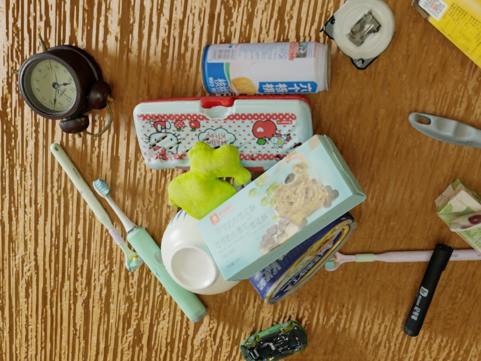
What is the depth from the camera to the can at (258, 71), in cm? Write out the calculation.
Edges: (201, 69), (330, 67)
Real span across the line of sight ≈ 13.8 cm
Span in pixels = √((330 − 201)² + (69 − 67)²) = 129 px
Focal length ≈ 560 px
Depth = focal length × real span ÷ span in pixels = 560 × 13.8 ÷ 129 = 59.9 cm
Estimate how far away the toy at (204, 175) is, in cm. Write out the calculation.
Edges: (171, 206), (236, 147)
Real span across the line of sight ≈ 9.7 cm
Span in pixels = √((236 − 171)² + (206 − 147)²) = 88 px
Depth = focal length × real span ÷ span in pixels = 560 × 9.7 ÷ 88 = 61.7 cm
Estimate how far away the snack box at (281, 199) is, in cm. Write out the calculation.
Edges: (211, 254), (346, 163)
Real span across the line of sight ≈ 17.3 cm
Span in pixels = √((346 − 211)² + (254 − 163)²) = 163 px
Depth = focal length × real span ÷ span in pixels = 560 × 17.3 ÷ 163 = 59.4 cm
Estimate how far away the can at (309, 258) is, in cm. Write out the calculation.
Edges: (256, 292), (356, 224)
Real span across the line of sight ≈ 14.0 cm
Span in pixels = √((356 − 256)² + (292 − 224)²) = 121 px
Depth = focal length × real span ÷ span in pixels = 560 × 14.0 ÷ 121 = 64.8 cm
